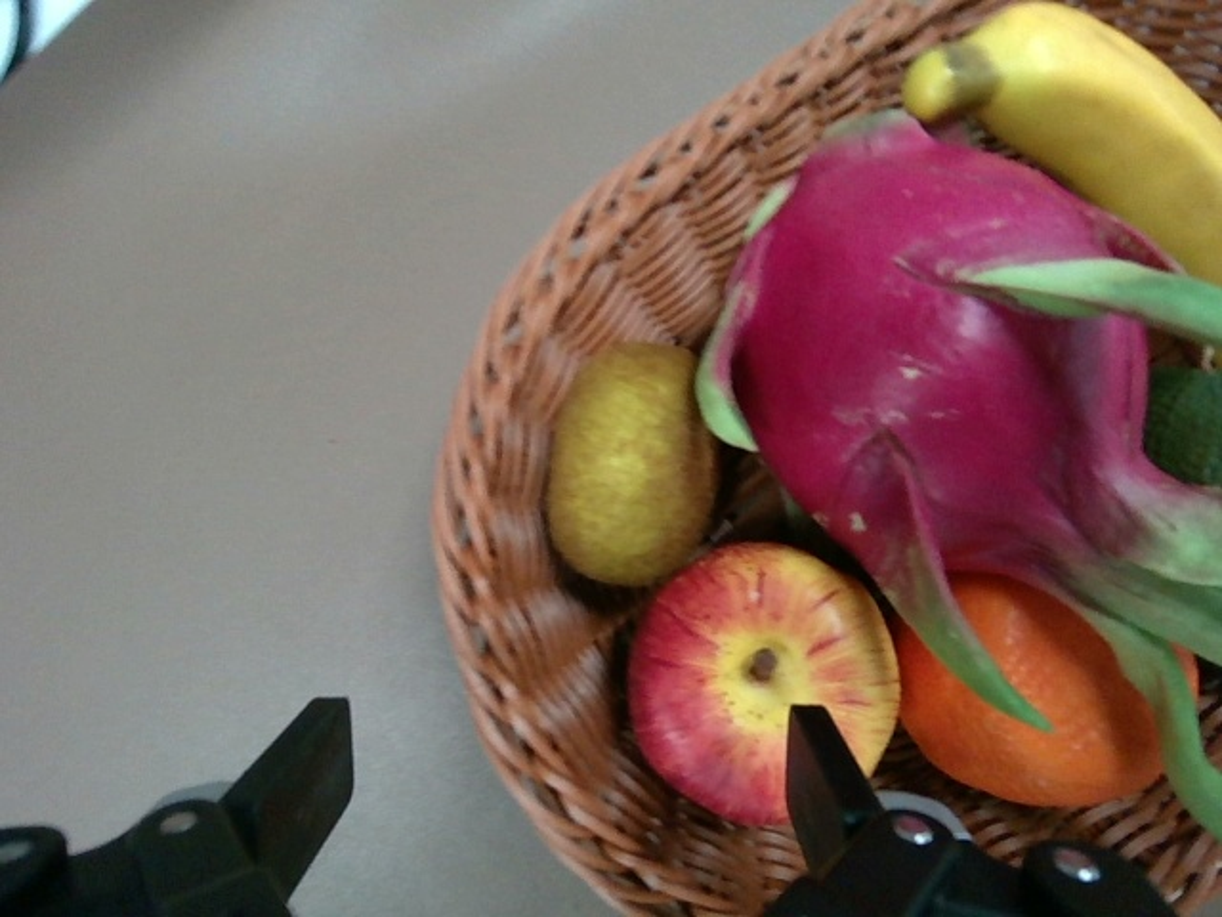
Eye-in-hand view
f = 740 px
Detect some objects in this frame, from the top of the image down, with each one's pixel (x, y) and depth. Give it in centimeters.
yellow banana: [1068, 90], 20.2 cm
brown wicker basket: [648, 253], 22.3 cm
pink dragon fruit: [936, 348], 15.9 cm
red yellow apple: [743, 635], 18.9 cm
orange fruit: [1100, 746], 17.5 cm

